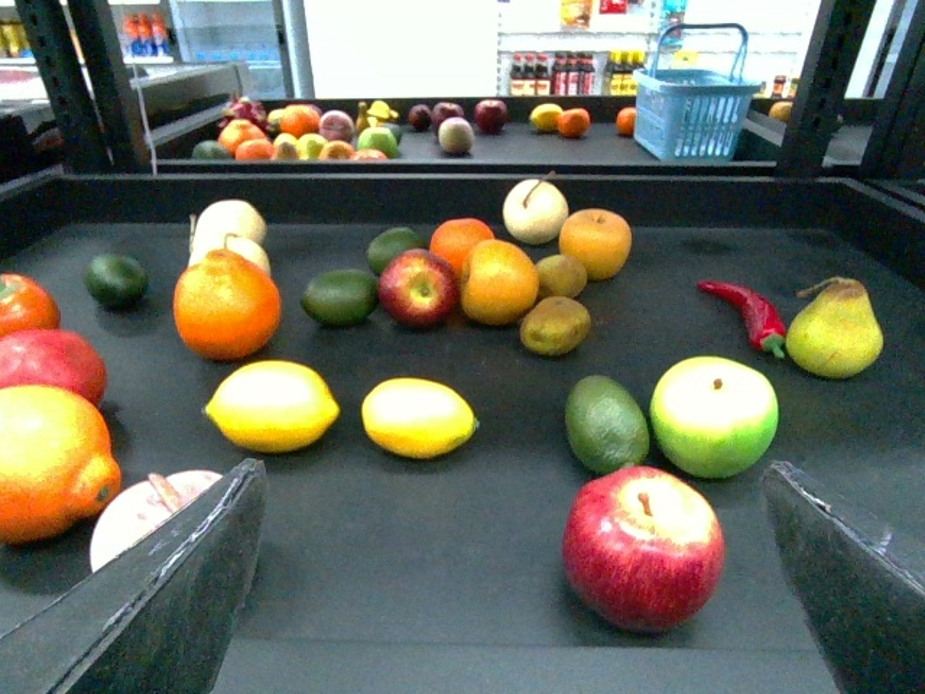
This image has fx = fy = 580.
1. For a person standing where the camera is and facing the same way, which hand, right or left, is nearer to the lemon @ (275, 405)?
Left
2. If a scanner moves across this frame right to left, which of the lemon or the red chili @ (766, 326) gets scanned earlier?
The red chili
